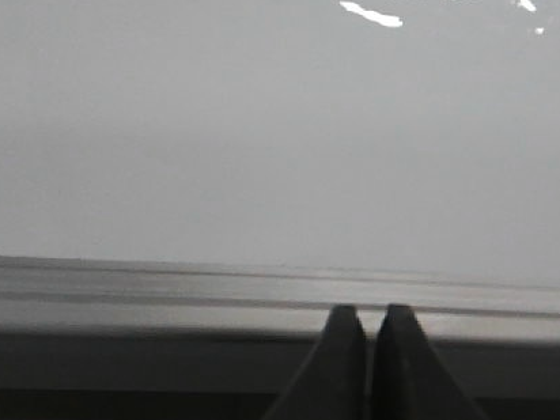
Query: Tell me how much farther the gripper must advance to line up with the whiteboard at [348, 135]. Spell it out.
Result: four inches
